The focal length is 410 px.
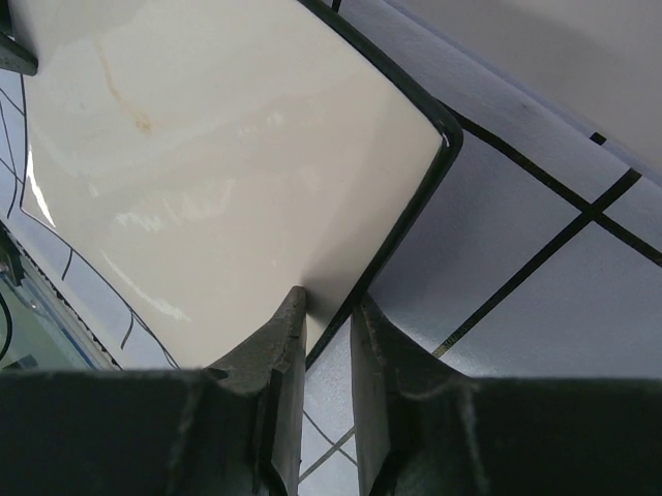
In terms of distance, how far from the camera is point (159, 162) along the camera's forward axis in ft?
0.658

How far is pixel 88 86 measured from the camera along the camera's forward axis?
0.696 ft

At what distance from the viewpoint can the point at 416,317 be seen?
0.467ft

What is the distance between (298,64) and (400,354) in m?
0.095

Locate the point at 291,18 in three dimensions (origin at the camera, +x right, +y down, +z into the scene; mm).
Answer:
(-13, -69, 121)

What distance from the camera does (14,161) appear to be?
331 mm

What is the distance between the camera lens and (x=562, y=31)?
0.278 feet

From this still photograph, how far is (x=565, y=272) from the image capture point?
0.344ft

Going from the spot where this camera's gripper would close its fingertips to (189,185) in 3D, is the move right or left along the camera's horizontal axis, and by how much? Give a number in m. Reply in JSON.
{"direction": "left", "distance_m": 0.067}

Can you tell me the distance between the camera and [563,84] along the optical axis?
0.089 meters

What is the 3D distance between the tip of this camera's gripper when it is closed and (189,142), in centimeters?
9.4

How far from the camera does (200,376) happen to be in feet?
0.112

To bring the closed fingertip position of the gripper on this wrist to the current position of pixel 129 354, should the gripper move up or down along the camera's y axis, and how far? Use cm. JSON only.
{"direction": "down", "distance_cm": 7.8}

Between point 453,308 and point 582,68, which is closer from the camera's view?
point 582,68

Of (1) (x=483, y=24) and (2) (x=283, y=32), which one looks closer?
(1) (x=483, y=24)

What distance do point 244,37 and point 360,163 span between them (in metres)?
0.060

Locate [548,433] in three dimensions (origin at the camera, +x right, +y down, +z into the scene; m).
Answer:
(0.017, 0.014, 0.031)

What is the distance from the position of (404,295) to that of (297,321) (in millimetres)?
50

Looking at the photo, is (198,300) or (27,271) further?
(27,271)

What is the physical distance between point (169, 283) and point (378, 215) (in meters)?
0.165

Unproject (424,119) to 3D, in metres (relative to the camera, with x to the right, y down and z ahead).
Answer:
(0.025, -0.035, 0.111)

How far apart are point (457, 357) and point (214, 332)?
0.495 ft

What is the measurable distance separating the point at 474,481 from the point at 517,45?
0.093 meters

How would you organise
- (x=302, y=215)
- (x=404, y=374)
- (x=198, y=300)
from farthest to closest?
(x=198, y=300) > (x=302, y=215) > (x=404, y=374)

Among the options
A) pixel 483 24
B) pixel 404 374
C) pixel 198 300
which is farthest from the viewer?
pixel 198 300

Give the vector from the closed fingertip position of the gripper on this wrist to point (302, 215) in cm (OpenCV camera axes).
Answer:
(-1.0, -2.9, 0.4)

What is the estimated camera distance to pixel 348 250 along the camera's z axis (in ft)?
0.479
